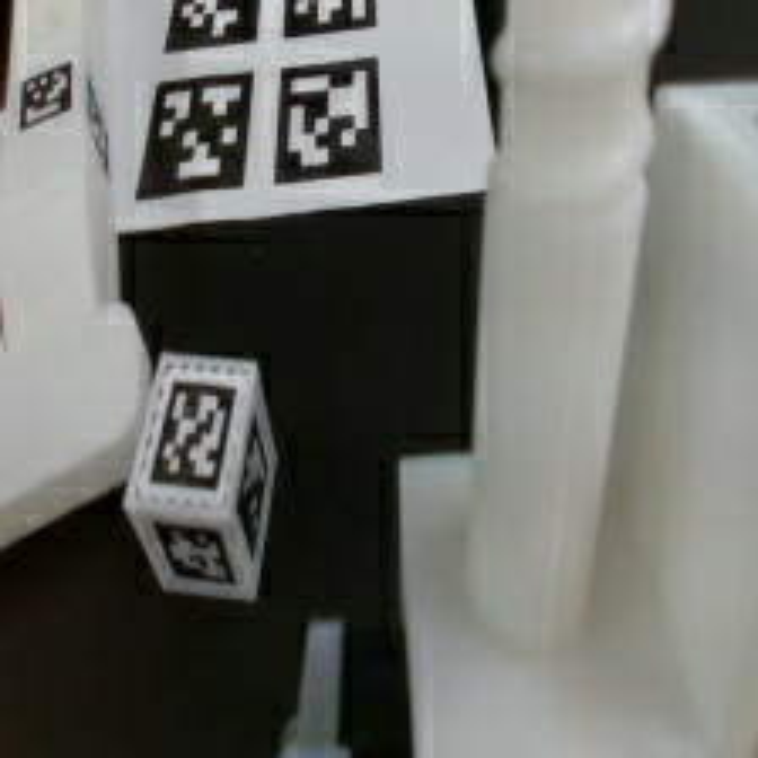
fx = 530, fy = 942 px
The white block at (201, 485) less wide than 0.082 m? (Y/N) Answer: Y
Could you check which is nearer to the camera, the white block at (201, 485) or the square tag at (329, 116)? Answer: Between the white block at (201, 485) and the square tag at (329, 116), the one more in the foreground is the white block.
Estimate the distance that separates the square tag at (329, 116) and the white block at (201, 485). Answer: The square tag at (329, 116) and the white block at (201, 485) sit about 0.135 m from each other.
